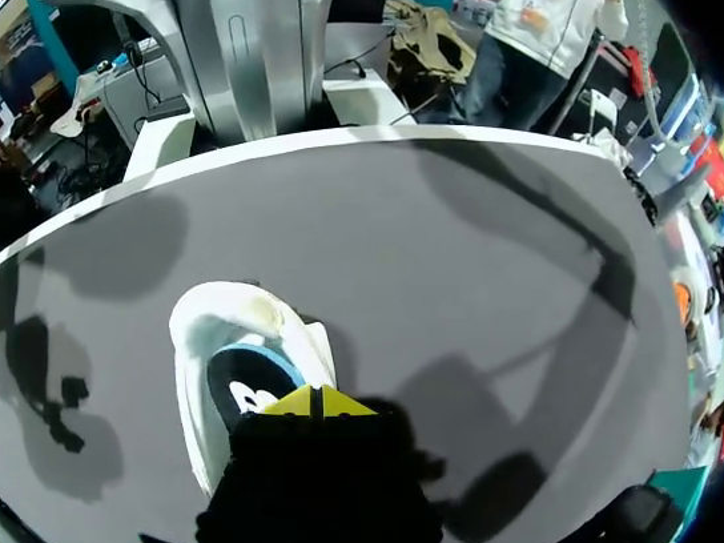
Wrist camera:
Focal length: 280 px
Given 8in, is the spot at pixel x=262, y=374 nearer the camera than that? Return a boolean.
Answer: True
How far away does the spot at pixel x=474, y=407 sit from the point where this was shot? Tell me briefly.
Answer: Depth: 8.0in.
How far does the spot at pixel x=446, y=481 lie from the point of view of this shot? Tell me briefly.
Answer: It's 6.9in away.
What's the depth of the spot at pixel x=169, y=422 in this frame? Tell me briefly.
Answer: Close to 6.5in.
